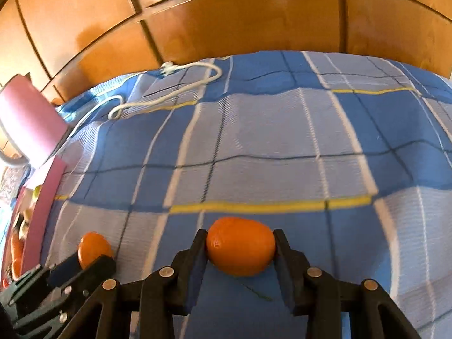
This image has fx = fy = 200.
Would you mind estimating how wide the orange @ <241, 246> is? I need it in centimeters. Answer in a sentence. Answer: I'd put it at 3.6 cm.
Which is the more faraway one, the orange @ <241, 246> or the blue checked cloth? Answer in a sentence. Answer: It would be the blue checked cloth.
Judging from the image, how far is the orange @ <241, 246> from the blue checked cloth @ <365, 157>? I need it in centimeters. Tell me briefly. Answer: Just about 13.2 cm.
